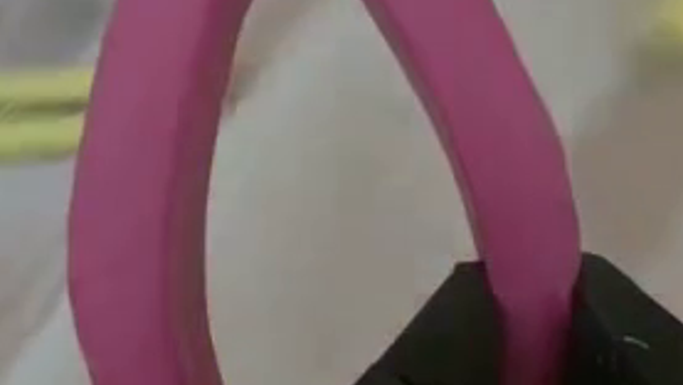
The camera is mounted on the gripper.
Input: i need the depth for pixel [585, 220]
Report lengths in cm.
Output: 25.4 cm
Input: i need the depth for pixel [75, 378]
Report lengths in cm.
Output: 23.2 cm
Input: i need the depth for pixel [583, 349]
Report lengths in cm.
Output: 8.6 cm
